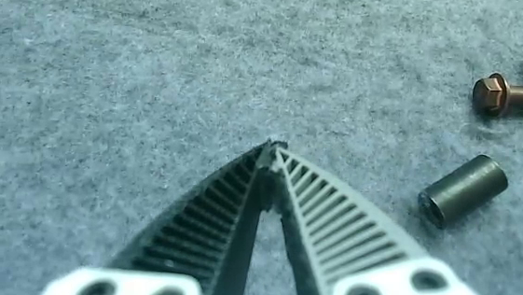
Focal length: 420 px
- I need the length of the short dark metal sleeve seen at (479,180). Don't use digits.
- thirty-seven millimetres
- Roughly how far is the bolt seen at (494,96) from the short dark metal sleeve seen at (479,180) in the actual scene? Don't use digits.
- forty-two millimetres
- please estimate depth for the bolt
Don't use digits.
- one hundred ninety-six millimetres
